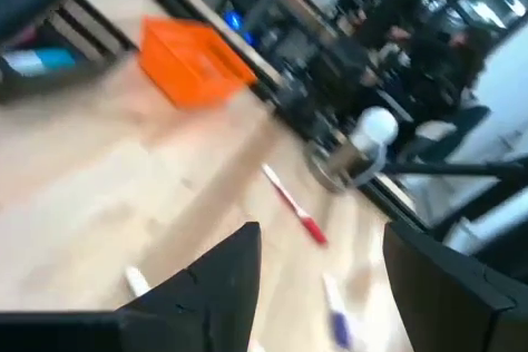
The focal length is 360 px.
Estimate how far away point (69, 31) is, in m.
0.386
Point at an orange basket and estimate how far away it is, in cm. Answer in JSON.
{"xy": [187, 46], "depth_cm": 54.2}
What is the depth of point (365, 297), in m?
0.479
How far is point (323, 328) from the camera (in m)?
0.386
